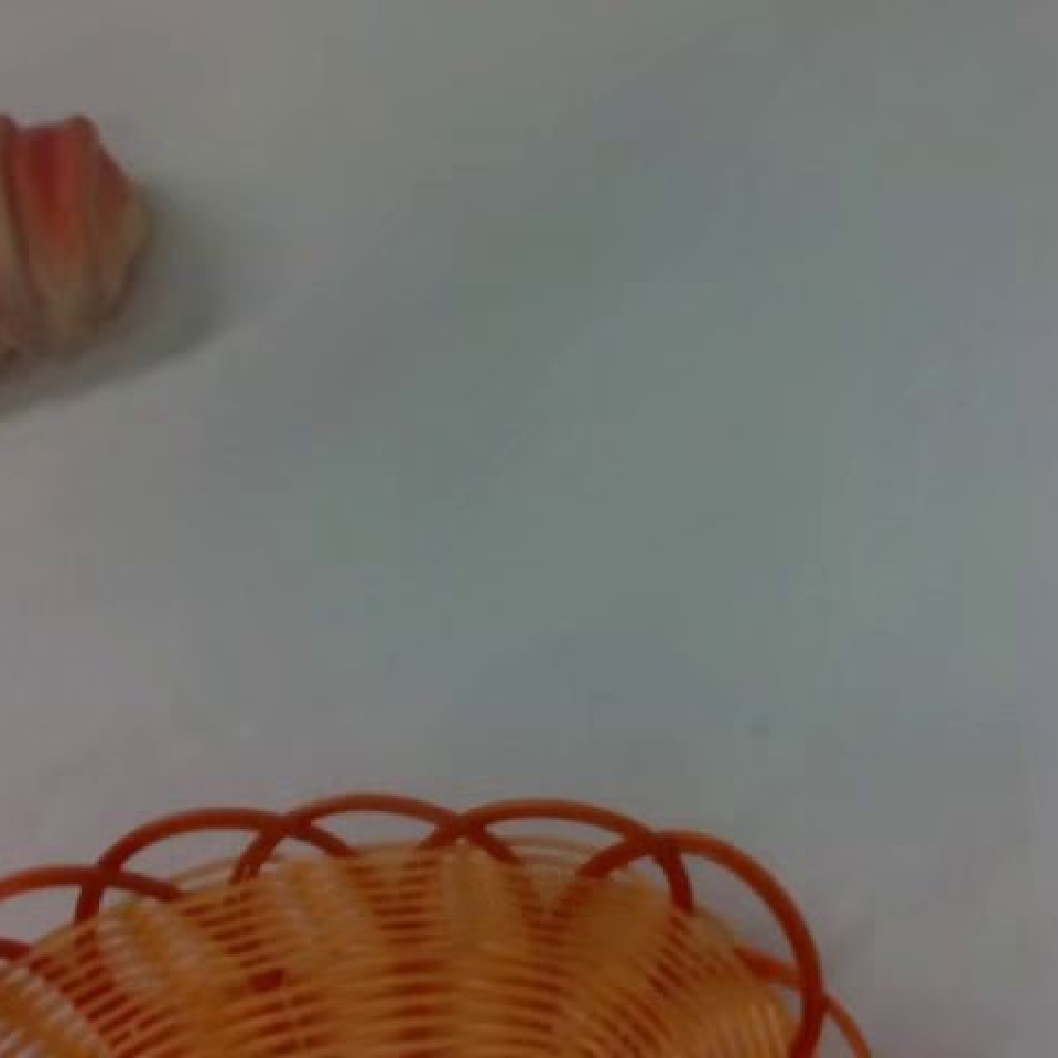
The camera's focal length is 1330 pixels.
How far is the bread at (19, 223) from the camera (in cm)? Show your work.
True size: about 5.9 cm
Endpoints: (19, 124), (19, 366)
Apparent size = 366 - 124 = 242 px
Depth = focal length * true size / apparent size = 1330 * 5.9 / 242 = 32.4 cm
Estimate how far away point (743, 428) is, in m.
0.316
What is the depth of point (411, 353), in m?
0.331
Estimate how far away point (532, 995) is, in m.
0.242
